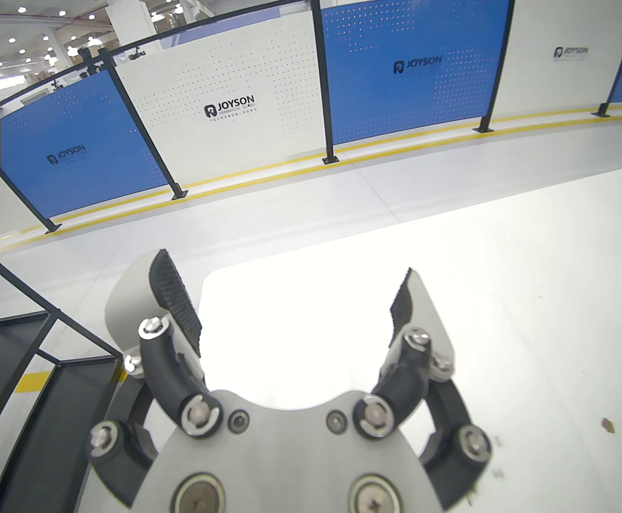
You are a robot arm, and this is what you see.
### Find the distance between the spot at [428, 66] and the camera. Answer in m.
1.670 m.

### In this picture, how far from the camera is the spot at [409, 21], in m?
1.475 m.

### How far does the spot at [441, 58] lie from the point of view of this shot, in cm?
163.5 cm.

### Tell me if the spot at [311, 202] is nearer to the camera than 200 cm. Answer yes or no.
Yes.

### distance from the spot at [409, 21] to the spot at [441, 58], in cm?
38.0 cm.

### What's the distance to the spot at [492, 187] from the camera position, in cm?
147.2 cm.

